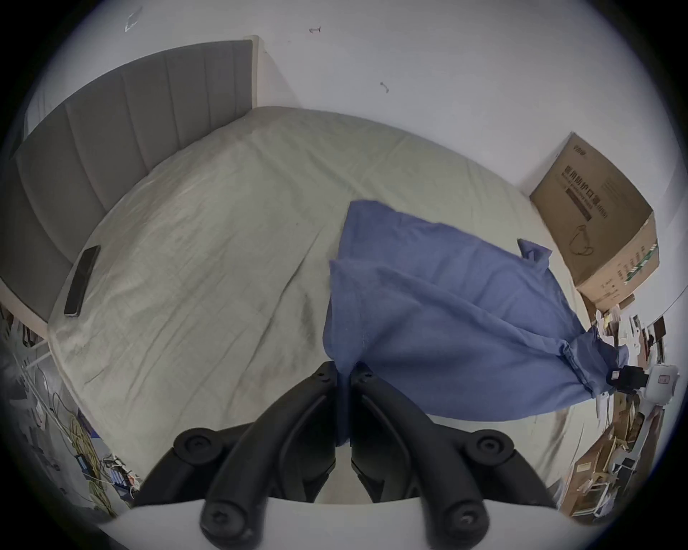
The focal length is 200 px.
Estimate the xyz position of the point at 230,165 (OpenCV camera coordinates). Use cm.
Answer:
(-25.7, -25.0, 36.9)

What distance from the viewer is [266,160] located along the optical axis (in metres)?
0.392

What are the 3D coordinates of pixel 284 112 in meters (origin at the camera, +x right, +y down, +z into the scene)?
(-0.245, -0.671, 0.636)

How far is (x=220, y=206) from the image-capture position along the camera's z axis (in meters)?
0.298

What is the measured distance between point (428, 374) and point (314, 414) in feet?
0.587

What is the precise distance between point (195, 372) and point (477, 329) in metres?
0.355

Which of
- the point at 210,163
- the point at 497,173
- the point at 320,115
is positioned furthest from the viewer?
the point at 497,173

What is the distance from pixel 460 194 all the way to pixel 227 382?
631 mm

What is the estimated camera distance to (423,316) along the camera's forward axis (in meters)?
0.234

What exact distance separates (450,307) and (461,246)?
0.141m

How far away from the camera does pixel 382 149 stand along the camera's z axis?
20.72 inches

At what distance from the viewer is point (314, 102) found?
0.691 metres

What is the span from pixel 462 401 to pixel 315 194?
0.388 metres

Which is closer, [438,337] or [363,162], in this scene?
[438,337]

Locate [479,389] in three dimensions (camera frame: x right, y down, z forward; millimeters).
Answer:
(169, 142, 192)

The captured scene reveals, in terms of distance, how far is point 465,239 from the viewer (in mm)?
340

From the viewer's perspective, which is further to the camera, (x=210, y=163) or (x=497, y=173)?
(x=497, y=173)

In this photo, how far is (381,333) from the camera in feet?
0.695

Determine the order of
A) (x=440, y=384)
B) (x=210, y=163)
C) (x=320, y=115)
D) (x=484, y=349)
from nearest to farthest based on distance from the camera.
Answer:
(x=440, y=384)
(x=484, y=349)
(x=210, y=163)
(x=320, y=115)

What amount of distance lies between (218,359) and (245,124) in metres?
0.756

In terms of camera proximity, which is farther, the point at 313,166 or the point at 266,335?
the point at 313,166

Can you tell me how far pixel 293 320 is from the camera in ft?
0.738

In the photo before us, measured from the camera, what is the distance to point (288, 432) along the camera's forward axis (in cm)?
5.2
